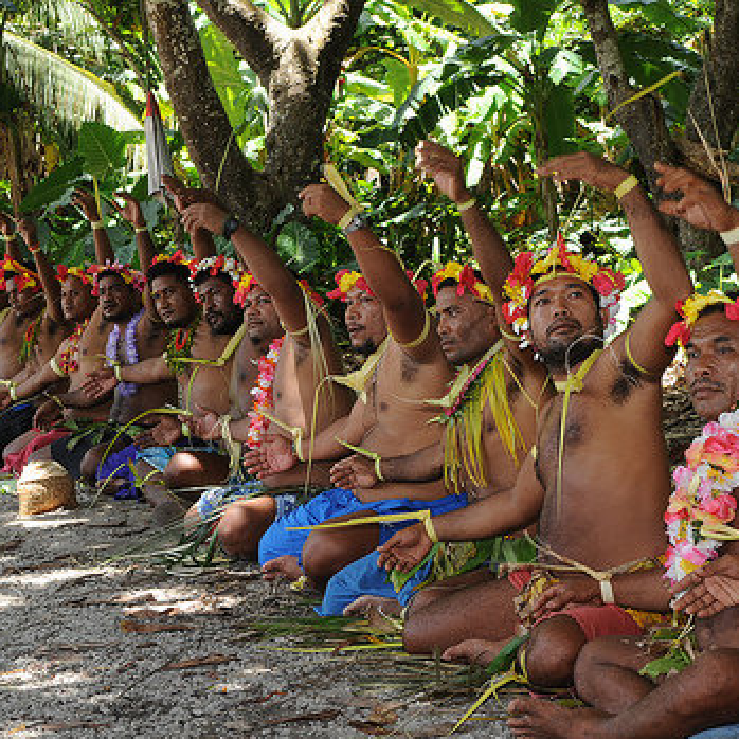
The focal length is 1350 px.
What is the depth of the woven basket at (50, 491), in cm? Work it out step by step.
Edge pixels: (16, 489), (76, 489)
Real size ~ 30.3 cm
Size in pixels = 76 - 16 = 60 px
Depth = focal length * real size / size in pixels = 1350 * 30.3 / 60 = 681.8 cm
